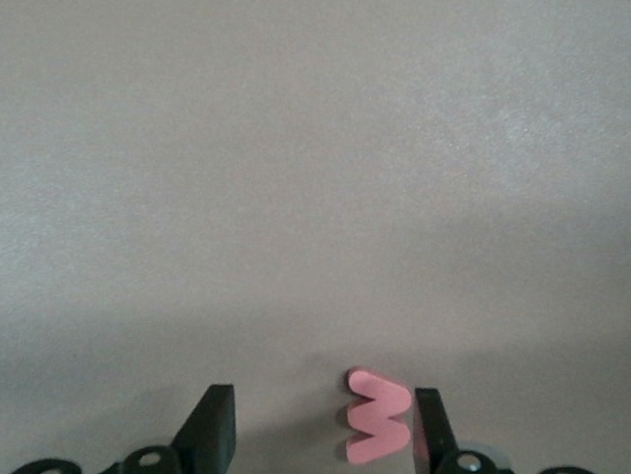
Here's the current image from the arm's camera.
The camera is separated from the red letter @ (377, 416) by 7.8 in.
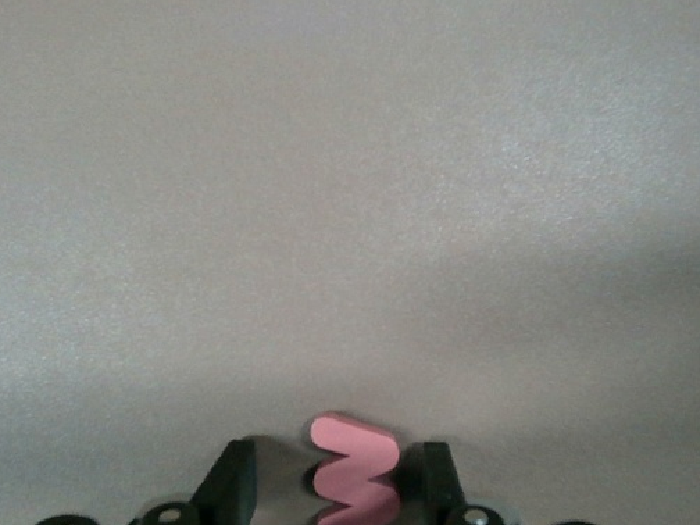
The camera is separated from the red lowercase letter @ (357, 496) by 5.8 in.
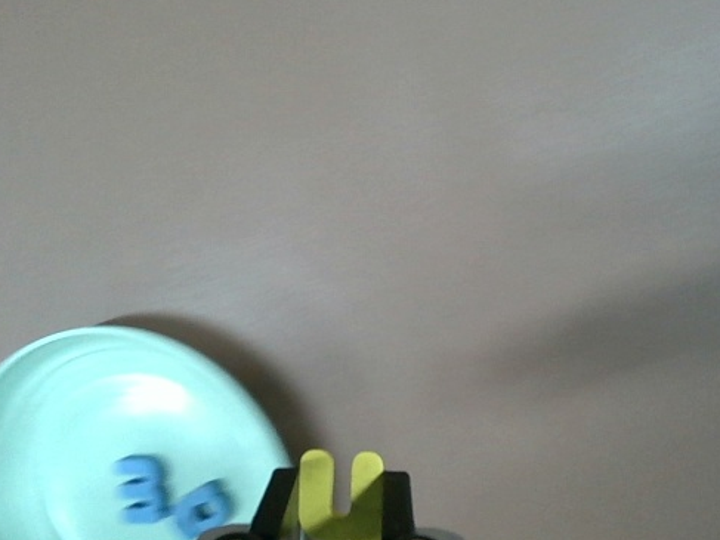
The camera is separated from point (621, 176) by 10.4 in.
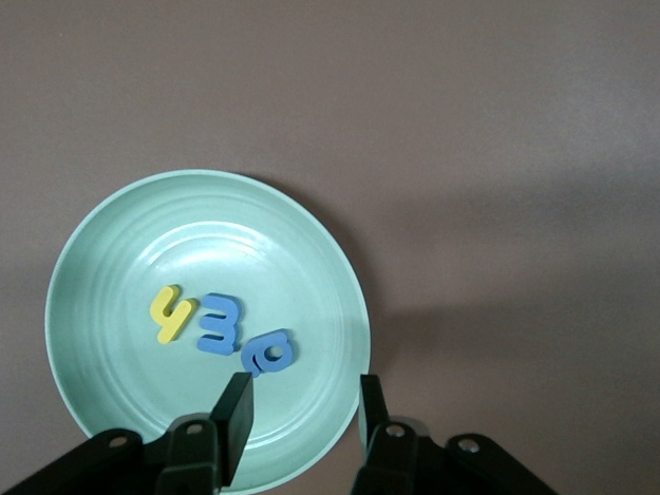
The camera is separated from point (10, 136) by 10.7 in.
